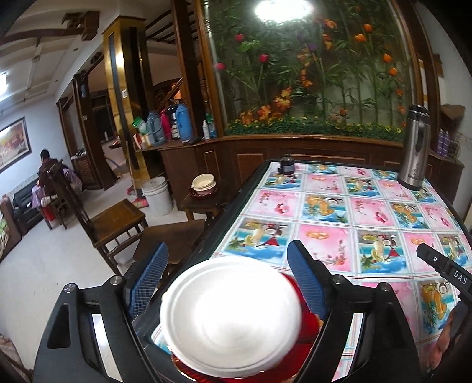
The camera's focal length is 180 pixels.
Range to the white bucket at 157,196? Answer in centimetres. 185.0
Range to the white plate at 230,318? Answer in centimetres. 18.7
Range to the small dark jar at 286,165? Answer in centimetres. 64.7
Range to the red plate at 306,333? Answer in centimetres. 18.2
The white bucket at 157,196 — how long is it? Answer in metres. 0.446
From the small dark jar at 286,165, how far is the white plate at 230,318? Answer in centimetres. 57.1
